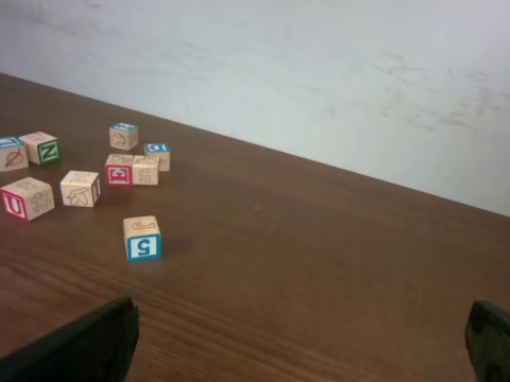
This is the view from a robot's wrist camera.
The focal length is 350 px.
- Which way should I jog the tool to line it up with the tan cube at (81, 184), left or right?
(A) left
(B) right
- A
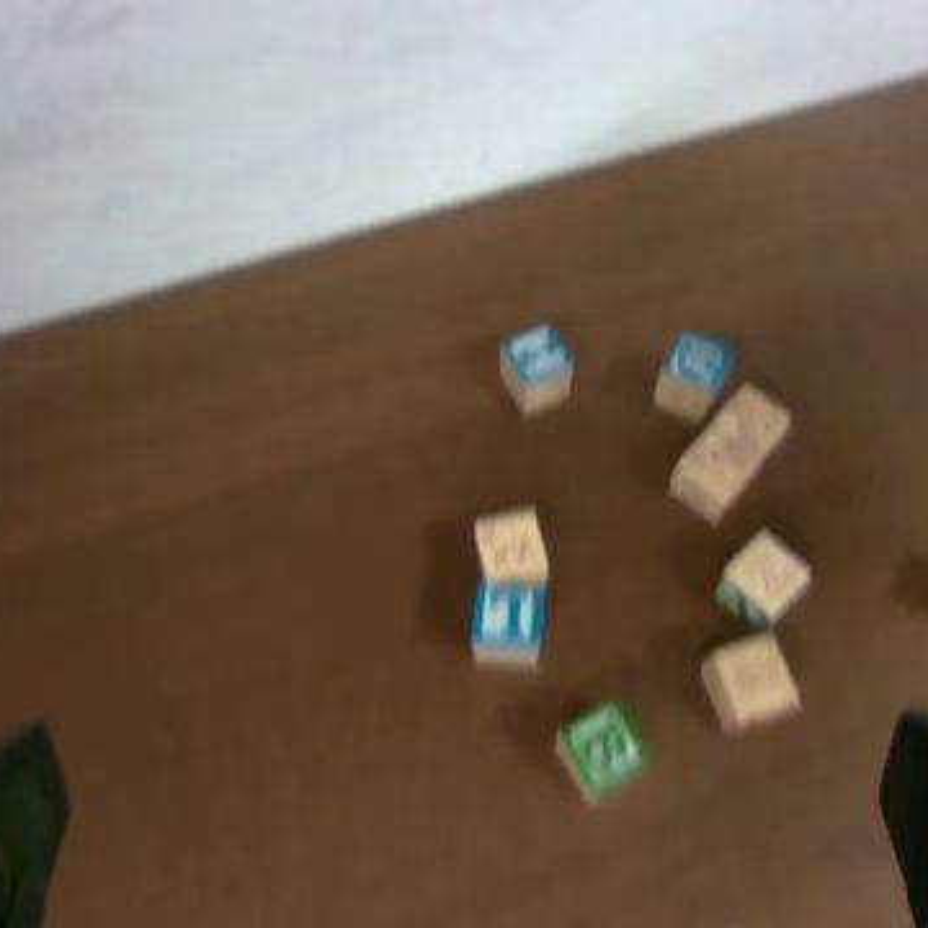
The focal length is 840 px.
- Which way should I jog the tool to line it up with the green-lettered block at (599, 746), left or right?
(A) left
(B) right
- B
